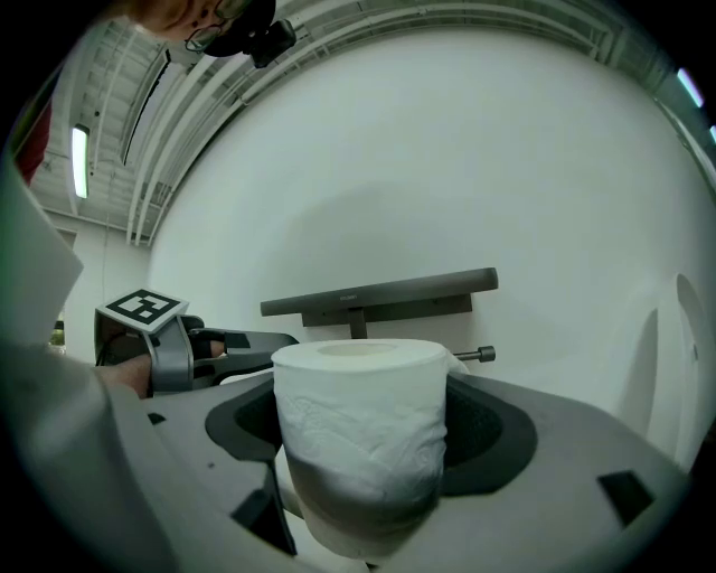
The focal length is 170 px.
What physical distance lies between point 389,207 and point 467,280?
0.215m

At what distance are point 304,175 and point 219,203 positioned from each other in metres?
0.526

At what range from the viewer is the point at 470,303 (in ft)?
0.674

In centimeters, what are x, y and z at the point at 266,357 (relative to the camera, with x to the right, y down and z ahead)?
(-8.5, 6.2, 13.6)

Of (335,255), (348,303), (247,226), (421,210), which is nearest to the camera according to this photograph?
(348,303)

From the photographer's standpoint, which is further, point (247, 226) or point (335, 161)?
point (247, 226)

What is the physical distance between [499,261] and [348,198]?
0.294 meters

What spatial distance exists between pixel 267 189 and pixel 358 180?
0.310 m

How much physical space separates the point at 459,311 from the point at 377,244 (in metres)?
0.168

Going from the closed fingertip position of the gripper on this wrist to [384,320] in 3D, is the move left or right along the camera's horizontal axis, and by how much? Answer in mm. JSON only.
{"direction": "right", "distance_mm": 42}

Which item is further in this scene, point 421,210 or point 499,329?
point 421,210

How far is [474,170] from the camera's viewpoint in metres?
0.233

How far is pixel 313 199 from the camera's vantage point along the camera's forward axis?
35.3cm

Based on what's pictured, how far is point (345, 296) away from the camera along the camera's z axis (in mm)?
162

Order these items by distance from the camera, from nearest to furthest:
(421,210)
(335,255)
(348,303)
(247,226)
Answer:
(348,303) < (421,210) < (335,255) < (247,226)

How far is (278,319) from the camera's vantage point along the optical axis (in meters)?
0.349

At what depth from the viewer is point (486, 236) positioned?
22.2cm

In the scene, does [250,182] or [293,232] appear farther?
[250,182]

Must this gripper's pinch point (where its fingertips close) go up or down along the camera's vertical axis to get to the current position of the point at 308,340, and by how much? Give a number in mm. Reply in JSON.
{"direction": "down", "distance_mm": 49}

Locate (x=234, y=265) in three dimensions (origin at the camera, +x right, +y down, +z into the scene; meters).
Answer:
(-0.387, -0.071, 0.447)

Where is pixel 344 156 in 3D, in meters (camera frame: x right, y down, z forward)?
(-0.039, -0.315, 0.340)

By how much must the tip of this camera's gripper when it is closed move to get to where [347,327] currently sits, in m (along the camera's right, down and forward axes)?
(-0.015, 0.013, 0.178)

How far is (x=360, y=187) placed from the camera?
0.312 metres

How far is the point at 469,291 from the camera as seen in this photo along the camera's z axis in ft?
0.415

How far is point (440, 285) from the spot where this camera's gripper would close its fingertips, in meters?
0.095

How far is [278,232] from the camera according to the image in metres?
0.384

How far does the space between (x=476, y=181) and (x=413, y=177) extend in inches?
4.46
